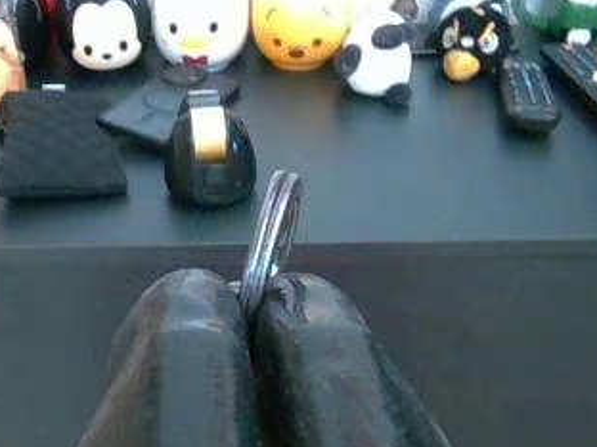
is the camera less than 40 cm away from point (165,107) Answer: No
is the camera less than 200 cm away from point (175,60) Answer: Yes
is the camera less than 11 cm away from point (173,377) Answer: Yes
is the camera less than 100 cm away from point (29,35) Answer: Yes
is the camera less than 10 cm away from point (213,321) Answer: Yes
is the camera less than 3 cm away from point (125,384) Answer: No
